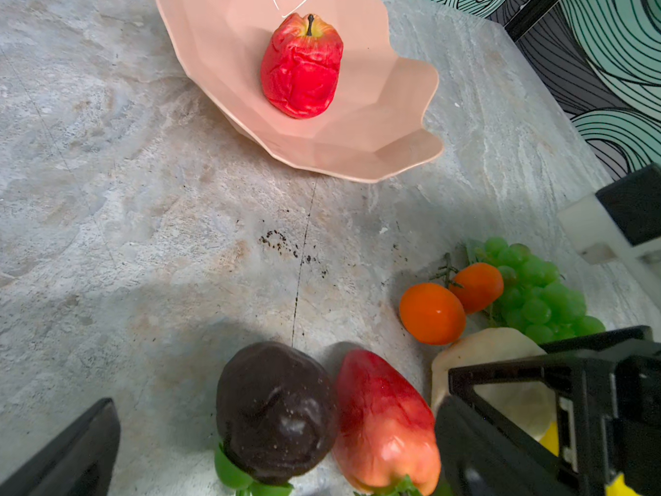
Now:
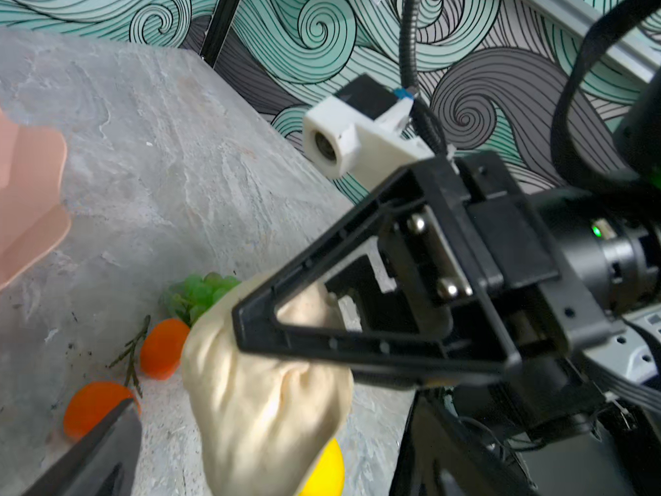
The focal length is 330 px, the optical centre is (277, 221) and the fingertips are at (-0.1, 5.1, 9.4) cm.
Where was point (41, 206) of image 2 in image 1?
[407, 126]
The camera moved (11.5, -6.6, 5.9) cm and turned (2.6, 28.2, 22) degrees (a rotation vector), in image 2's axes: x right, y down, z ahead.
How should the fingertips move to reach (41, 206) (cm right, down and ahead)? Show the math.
Match in image 1: (407, 126)
Lens distortion: small
With the camera's turn undone = (407, 126) rotated by (-2.6, -28.2, -22) degrees = (202, 136)
Parallax in x = 202 − 41 = 161 px
Pixels from centre = 202 − 277 = -75 px
Depth = (focal length × move right − pixels from centre × move ahead) / parallax = (330 × 11.5 − (-75) × 5.9) / 161 = (3795 − (-442.5)) / 161 = 4237.5 / 161 = 26.3 cm
Right of the camera = (x − centre x) × depth / focal length = (41 − 277) × 26.3 / 330 = -18.8 cm
Down from the camera = (y − centre y) × depth / focal length = (206 − 221) × 26.3 / 330 = -1.2 cm
Offset = (right, down, depth) − fingertips = (-18.8, -1.2, 26.3) − (-0.1, 5.1, 9.4) = (-18.7, -6.3, 16.9) cm
Between the fingers? no
